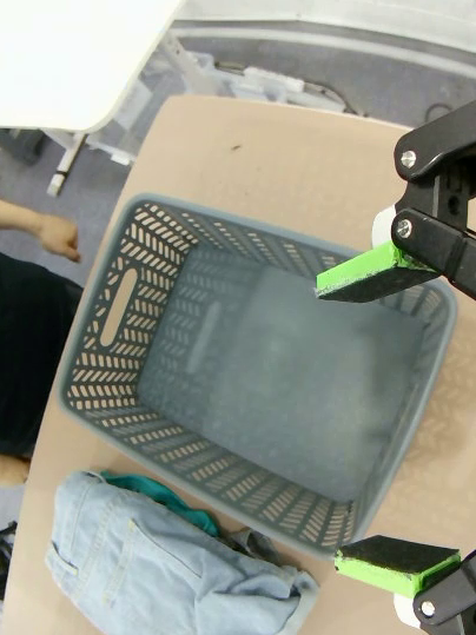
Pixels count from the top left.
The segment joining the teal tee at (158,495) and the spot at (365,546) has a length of 38.4 cm.
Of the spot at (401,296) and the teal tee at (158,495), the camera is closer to the spot at (401,296).
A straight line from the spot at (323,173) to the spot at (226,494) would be 34.3 cm long.
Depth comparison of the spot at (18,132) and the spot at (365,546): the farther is the spot at (18,132).
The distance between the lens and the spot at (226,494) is 32.8 cm.
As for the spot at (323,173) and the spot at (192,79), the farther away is the spot at (192,79).
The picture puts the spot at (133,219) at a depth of 39.3 cm.
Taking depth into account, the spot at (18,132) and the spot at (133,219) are 192.6 cm apart.
